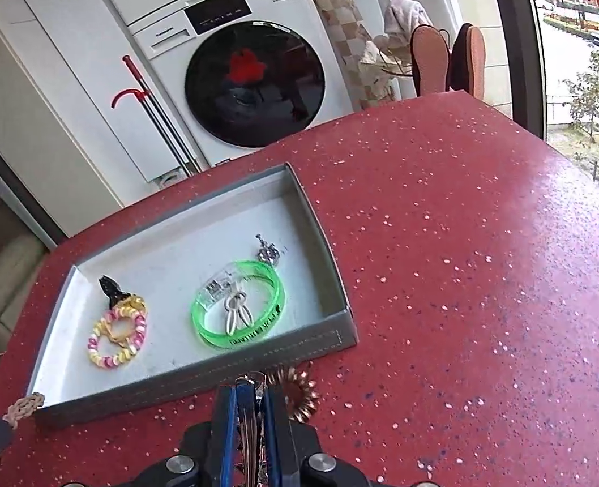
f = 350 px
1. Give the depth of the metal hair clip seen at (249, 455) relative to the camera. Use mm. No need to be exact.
101 millimeters
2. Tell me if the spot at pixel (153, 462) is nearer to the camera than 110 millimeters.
Nope
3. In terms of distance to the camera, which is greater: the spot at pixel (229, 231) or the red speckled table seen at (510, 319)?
The spot at pixel (229, 231)
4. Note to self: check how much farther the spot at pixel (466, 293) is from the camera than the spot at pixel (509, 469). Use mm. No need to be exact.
92 millimeters
